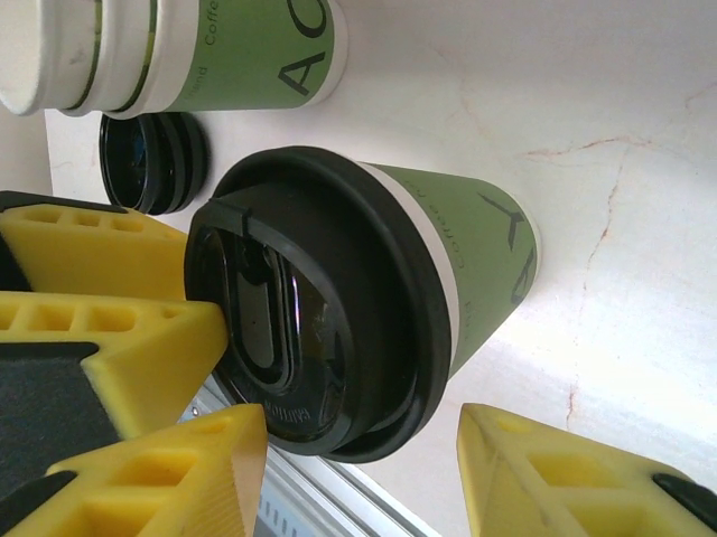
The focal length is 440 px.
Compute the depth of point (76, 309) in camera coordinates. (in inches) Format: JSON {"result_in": 4.1}
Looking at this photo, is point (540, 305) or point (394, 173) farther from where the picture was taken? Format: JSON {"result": "point (540, 305)"}
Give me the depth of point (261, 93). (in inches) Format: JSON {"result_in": 8.1}
